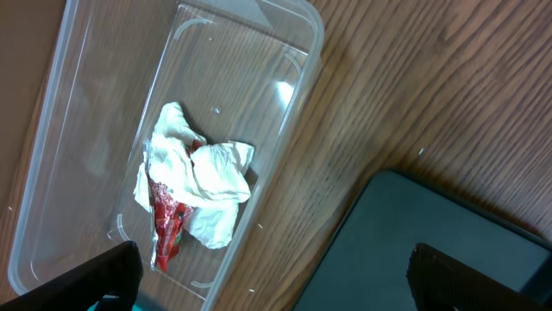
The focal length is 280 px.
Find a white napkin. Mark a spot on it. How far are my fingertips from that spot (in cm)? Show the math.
Where the fingertips would meet: pixel (272, 257), depth ≈ 9.5 cm
White napkin: pixel (208, 186), depth ≈ 26.0 cm
Ahead = object depth − fingertip depth = 26.0 − 9.5 = 16.5 cm
Right of the fingertips ≈ -6.0 cm
Down from the fingertips ≈ -0.5 cm
Distance = √(ahead² + right² + down²) = √(16.5² + (-6.0)² + (-0.5)²) = 17.6 cm
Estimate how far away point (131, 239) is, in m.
0.341
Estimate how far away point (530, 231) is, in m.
0.224
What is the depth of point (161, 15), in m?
0.278
